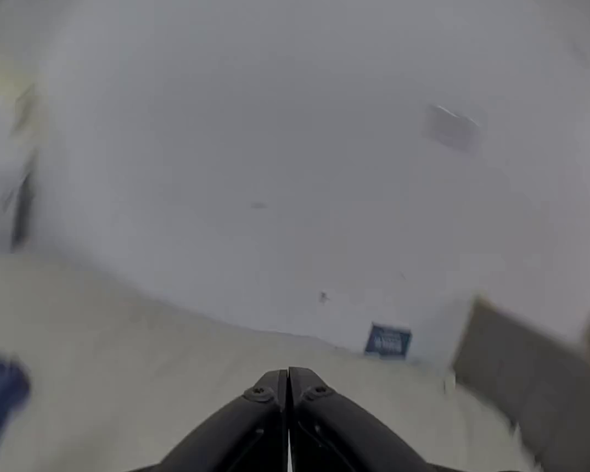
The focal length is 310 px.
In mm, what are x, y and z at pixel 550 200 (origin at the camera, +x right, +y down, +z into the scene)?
(1215, -170, 1158)

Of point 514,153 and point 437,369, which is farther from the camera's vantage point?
point 514,153

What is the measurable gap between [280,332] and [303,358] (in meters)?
0.24

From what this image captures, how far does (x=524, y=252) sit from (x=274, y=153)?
119.2cm

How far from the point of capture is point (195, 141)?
1.17 m

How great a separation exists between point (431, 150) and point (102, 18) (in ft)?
5.61

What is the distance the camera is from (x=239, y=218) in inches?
46.63

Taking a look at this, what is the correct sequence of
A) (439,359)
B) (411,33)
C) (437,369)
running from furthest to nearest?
(411,33)
(439,359)
(437,369)

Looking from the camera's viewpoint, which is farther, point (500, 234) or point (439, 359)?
point (500, 234)

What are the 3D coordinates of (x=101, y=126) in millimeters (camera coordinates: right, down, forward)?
(-867, -491, 1170)

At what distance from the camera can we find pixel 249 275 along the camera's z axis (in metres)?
1.19

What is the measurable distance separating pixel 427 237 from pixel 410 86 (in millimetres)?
626

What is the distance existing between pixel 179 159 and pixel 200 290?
0.53 m

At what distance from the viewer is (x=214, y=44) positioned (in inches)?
44.97

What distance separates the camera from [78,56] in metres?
1.15

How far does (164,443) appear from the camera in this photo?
18.99 inches

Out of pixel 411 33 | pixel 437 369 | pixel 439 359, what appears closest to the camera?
pixel 437 369

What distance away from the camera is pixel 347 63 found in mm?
1138

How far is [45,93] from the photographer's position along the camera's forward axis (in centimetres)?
116.5

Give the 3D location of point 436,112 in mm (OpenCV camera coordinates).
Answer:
(584, -513, 1145)

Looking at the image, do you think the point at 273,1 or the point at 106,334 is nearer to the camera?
the point at 106,334

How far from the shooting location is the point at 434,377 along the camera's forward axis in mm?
840

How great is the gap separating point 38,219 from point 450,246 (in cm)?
190.1
